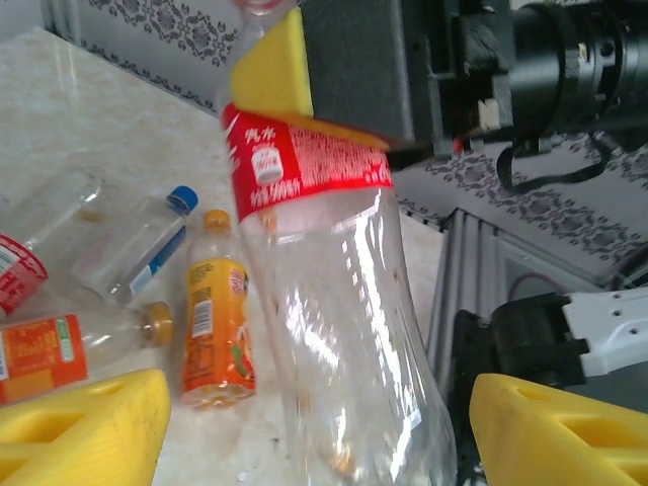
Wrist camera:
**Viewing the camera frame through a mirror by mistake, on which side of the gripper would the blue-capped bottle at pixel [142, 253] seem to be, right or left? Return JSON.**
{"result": "right"}

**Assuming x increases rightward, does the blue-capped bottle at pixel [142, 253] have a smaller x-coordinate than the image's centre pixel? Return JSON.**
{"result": "yes"}

